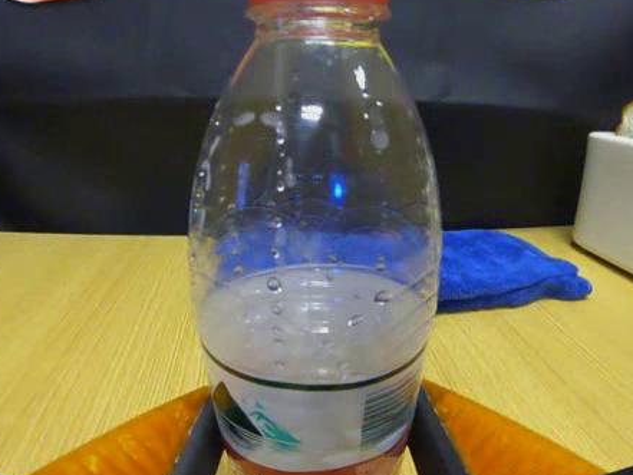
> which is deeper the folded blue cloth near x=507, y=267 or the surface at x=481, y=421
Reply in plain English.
The folded blue cloth near x=507, y=267, I'd say.
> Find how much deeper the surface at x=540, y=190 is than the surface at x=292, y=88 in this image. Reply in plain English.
That's about 429 millimetres.
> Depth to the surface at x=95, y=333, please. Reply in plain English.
Estimated at 289 millimetres.
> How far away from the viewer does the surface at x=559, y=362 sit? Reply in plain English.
Maybe 260 millimetres.
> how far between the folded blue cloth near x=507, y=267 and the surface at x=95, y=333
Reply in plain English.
About 321 millimetres apart.
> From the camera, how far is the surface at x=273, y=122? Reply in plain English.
88 millimetres from the camera.
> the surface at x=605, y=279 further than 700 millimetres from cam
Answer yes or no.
no
